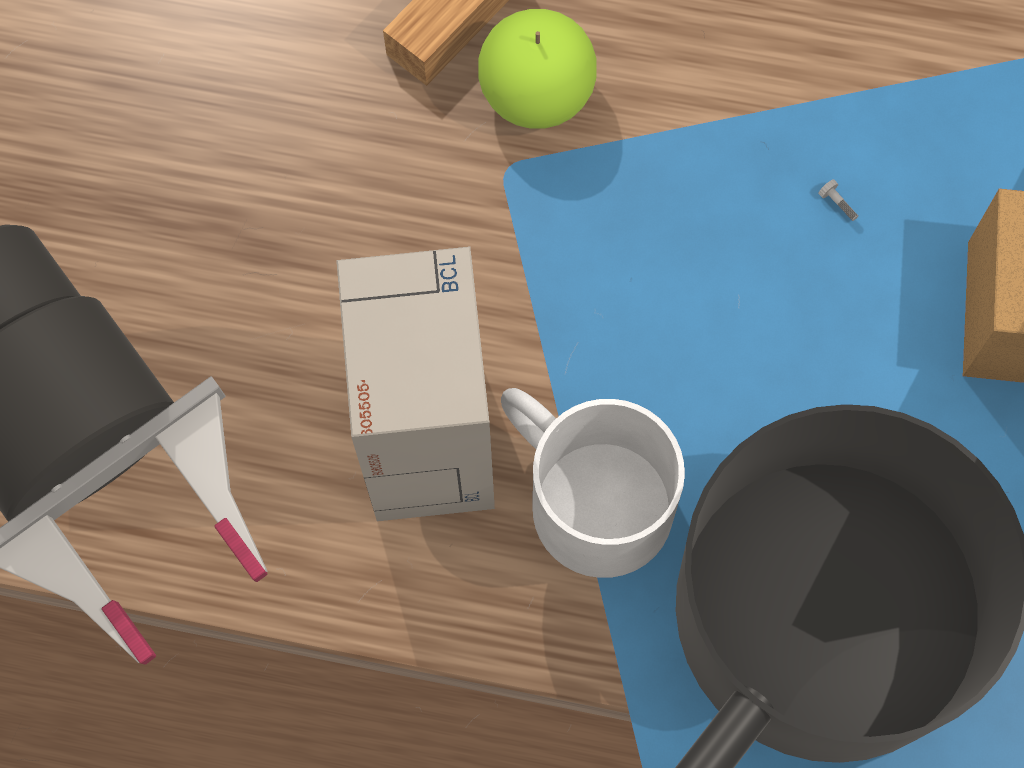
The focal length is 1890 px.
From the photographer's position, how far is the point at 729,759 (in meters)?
0.900

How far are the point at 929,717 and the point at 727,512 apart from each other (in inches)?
5.96

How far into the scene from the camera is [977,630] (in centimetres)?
101.3

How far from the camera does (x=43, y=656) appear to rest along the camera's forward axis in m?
1.711

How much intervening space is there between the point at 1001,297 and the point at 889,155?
0.145 metres

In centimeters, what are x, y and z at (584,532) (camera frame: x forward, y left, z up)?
(103.2, -3.9, -8.1)

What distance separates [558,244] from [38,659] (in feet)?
2.745

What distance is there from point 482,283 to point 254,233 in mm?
135

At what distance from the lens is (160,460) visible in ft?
3.448

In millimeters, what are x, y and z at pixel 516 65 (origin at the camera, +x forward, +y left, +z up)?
(1060, -3, 178)

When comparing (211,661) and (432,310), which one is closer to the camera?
(432,310)

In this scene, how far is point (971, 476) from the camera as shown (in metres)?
0.962

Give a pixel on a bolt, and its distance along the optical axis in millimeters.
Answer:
(837, 198), 1089 millimeters

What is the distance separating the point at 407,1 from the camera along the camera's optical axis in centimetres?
114.1

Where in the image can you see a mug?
(600, 481)

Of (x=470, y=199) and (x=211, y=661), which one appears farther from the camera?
(x=211, y=661)

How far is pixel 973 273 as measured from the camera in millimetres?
1062

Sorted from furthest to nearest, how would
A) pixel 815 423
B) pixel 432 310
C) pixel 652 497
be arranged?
1. pixel 652 497
2. pixel 815 423
3. pixel 432 310

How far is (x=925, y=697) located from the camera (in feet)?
3.289
